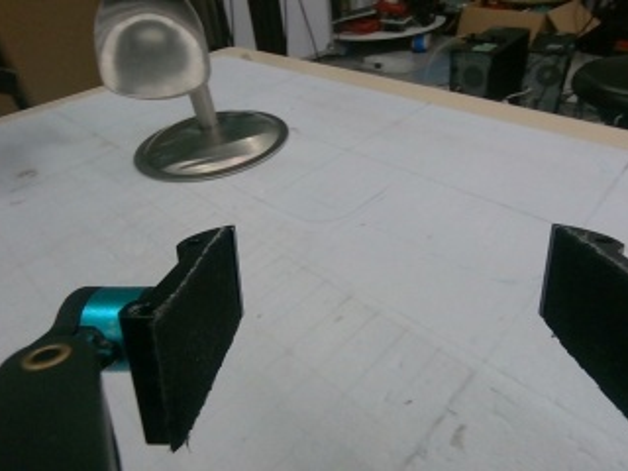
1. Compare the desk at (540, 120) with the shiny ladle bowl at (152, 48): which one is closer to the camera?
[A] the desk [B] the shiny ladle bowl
B
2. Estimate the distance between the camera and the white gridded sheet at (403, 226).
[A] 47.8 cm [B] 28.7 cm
B
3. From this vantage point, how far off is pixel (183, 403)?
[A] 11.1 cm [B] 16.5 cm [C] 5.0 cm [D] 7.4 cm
D
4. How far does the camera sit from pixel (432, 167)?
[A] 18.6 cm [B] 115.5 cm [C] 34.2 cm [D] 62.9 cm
C
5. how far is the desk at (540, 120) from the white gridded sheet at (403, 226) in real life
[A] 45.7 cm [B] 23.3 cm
B
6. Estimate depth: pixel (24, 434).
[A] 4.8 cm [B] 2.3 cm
A
